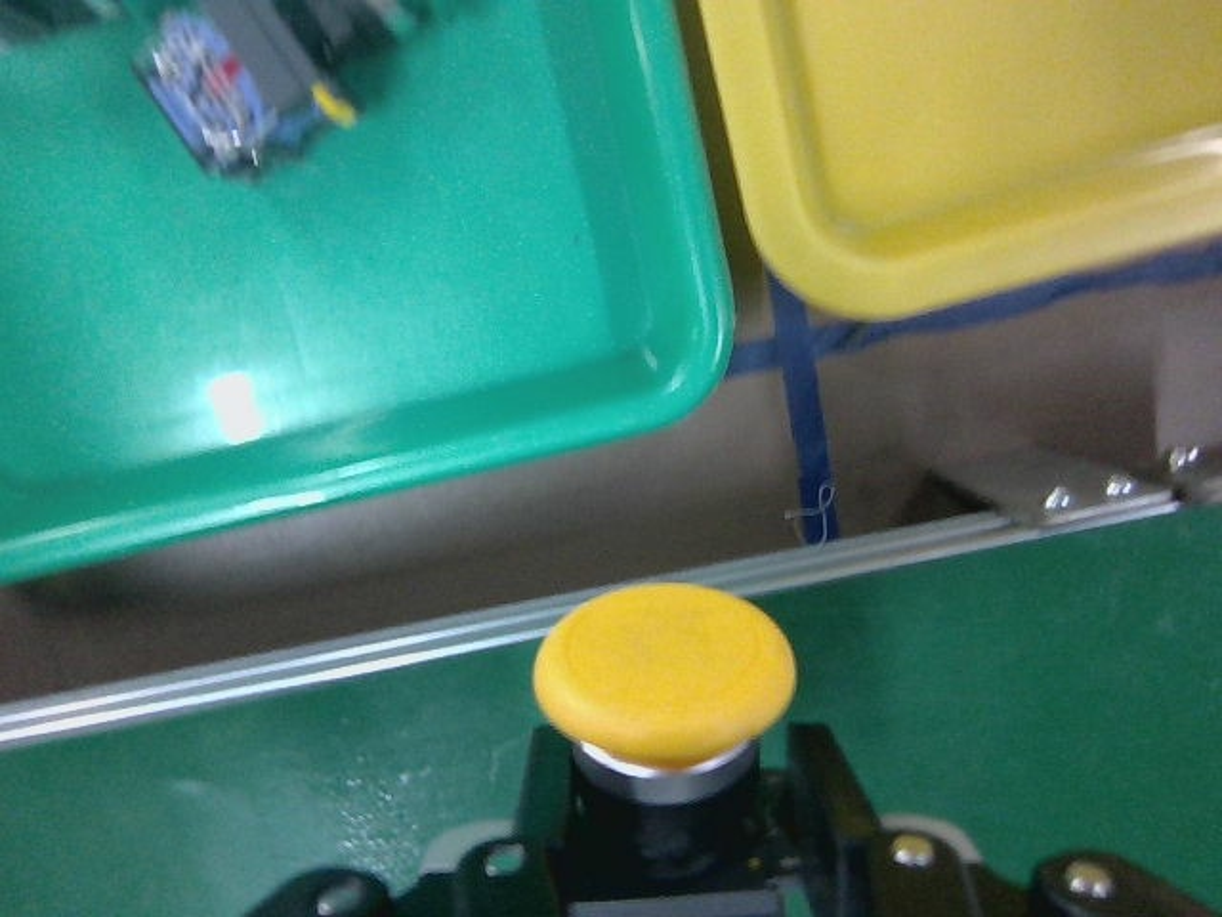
the depth at the green tray at pixel (482, 281), in m? Answer in a sentence.

That's 0.261 m.

narrower than 0.02 m, the yellow button?

no

How far off is the yellow button from whoever took this picture, in m? Tell me briefly.

0.143 m.

